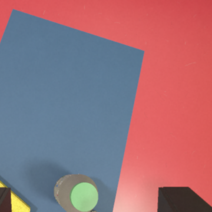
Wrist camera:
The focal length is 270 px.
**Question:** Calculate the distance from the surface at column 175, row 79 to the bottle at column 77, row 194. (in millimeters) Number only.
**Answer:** 315

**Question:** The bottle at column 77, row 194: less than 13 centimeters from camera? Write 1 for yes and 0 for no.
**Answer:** 0

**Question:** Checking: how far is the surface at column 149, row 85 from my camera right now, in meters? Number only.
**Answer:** 0.502

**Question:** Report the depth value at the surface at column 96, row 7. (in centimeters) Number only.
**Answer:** 51.6

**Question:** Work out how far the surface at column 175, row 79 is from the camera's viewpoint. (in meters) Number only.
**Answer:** 0.519

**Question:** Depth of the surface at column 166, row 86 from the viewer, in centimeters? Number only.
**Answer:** 51.0

